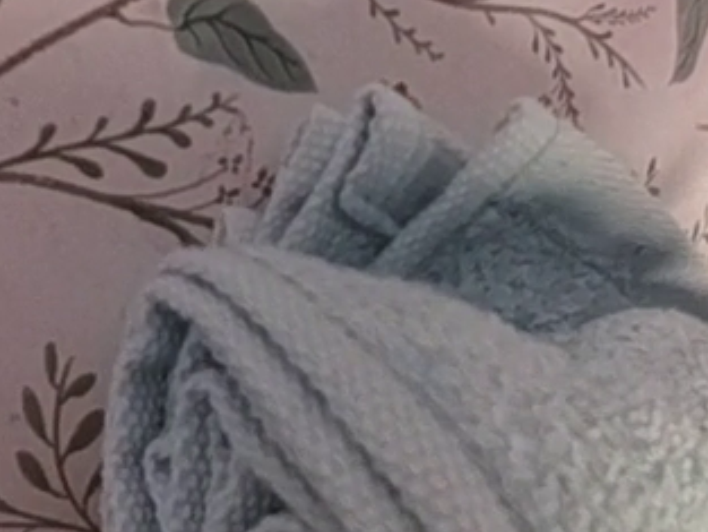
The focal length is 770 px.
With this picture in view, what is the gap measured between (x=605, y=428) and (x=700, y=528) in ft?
0.07

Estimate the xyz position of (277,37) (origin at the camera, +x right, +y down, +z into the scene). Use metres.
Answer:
(-0.010, -0.030, 0.099)

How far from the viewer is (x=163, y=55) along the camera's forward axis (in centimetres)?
9.1

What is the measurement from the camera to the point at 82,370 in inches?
3.57

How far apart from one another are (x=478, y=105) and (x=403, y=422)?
0.234 ft

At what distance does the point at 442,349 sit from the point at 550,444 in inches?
0.51

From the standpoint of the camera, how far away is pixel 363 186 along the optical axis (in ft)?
0.32

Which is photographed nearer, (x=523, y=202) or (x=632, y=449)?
(x=632, y=449)

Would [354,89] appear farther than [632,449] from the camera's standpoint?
Yes

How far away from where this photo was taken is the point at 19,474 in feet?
0.29

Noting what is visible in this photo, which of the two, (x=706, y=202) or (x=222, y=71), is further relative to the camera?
(x=706, y=202)

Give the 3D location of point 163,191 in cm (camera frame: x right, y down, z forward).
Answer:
(-2.4, -0.9, 9.4)

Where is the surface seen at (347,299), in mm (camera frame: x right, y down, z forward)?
(-1, 3, 72)

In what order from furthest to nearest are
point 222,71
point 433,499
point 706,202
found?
point 706,202 → point 222,71 → point 433,499

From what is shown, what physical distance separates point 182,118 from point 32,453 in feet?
0.15

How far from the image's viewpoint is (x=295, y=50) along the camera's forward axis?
10.1 centimetres

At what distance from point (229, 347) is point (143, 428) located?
0.02 meters

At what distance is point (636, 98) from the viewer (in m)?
0.14

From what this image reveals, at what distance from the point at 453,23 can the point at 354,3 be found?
19mm

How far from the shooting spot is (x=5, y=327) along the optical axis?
0.09 metres

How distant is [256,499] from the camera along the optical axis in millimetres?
70

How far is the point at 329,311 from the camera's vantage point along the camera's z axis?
7.0cm

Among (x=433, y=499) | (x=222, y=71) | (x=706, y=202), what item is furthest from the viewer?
(x=706, y=202)
